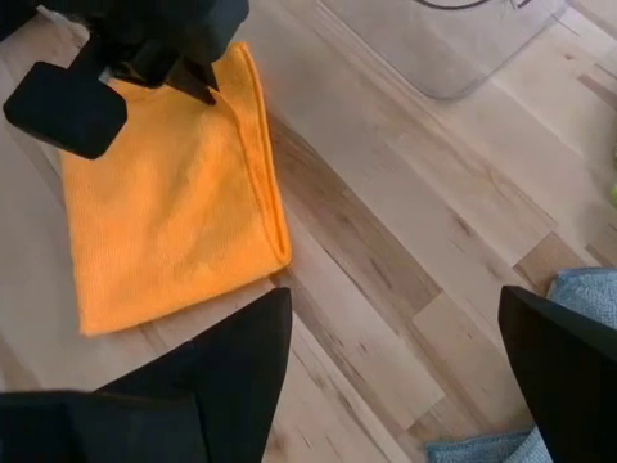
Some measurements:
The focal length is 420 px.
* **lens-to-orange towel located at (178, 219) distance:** 30.5 cm.
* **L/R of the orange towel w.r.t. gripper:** Left.
